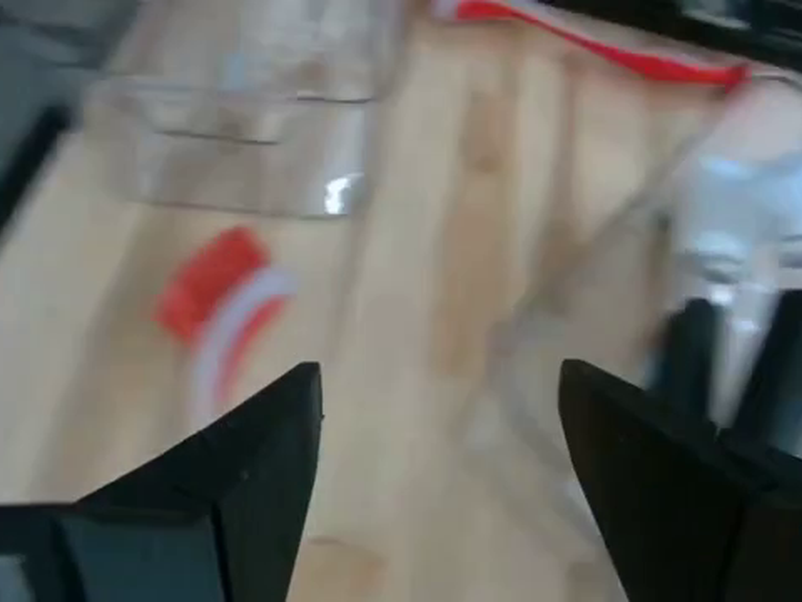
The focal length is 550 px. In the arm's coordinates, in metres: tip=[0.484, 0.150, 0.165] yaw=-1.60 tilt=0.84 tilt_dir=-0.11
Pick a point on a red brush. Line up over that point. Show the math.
Red brush: at (228, 291)
Going straight down, the gripper lands at: (389, 500)
Gap right in the picture ≈ -0.084 m
Gap up in the picture ≈ 0.093 m
Picture right, in the arm's axes = (cos(yaw), sin(yaw)) = (cos(-1.60), sin(-1.60)) = (-0.029, -1.000)
Picture up, in the arm's axes = (-sin(yaw), cos(yaw)) = (1.000, -0.029)
Move = gap right * picture right + gap up * picture up = -0.084 * (-0.029, -1.000) + 0.093 * (1.000, -0.029) = (0.095, 0.081) m
Target = tip + move = (0.484, 0.150) + (0.095, 0.081) = (0.579, 0.231) m
Distance to move = sqrt(0.095^2 + 0.081^2) = 0.125 m
Lined up before the move (within 0.02 m)? 0.125 >= 0.02, so no
